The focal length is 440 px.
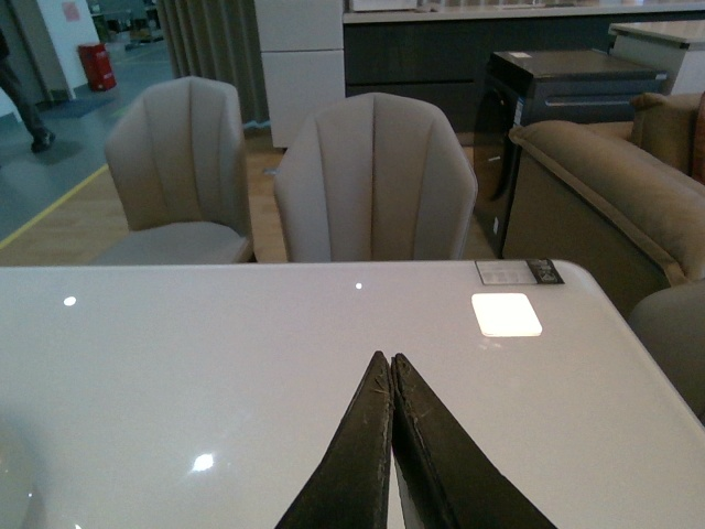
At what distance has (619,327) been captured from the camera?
658mm

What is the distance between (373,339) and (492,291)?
23.9cm

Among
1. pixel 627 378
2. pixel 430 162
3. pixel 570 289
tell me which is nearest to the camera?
pixel 627 378

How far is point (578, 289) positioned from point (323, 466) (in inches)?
30.85

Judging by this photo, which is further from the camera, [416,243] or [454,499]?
[416,243]

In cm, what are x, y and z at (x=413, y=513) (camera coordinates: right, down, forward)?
(1.1, 4.3, 7.7)

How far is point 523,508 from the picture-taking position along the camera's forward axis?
60mm

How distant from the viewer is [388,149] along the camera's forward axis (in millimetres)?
1006

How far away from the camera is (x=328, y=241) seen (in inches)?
41.32

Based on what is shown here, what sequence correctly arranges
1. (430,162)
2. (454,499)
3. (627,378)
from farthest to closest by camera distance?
(430,162)
(627,378)
(454,499)

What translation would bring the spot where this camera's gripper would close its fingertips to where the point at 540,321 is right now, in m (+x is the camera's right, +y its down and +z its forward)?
(0.282, 0.057, 0.576)

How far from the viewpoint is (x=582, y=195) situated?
1.28m

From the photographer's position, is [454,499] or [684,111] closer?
[454,499]

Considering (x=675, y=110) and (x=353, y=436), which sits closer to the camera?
(x=353, y=436)

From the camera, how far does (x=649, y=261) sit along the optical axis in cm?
103.8

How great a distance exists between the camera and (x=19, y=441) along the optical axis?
19.75 inches

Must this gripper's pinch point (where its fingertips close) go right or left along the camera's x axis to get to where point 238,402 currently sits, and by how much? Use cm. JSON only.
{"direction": "left", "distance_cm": 15.3}

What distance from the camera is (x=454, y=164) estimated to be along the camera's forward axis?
0.95m

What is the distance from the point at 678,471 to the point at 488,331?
27.1 centimetres

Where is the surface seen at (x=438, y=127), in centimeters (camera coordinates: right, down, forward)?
(19.2, -31.9, 98.0)

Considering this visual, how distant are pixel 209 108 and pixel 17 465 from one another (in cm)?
102.7

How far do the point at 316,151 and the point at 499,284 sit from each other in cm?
50.6

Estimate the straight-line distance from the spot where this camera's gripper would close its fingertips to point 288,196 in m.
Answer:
0.90

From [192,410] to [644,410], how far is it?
0.56 m

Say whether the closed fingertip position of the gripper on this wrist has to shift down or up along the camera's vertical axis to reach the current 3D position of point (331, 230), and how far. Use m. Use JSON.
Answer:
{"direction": "up", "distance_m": 0.115}

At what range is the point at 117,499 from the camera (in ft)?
1.47

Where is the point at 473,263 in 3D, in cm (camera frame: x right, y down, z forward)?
(23.3, -1.1, 85.0)
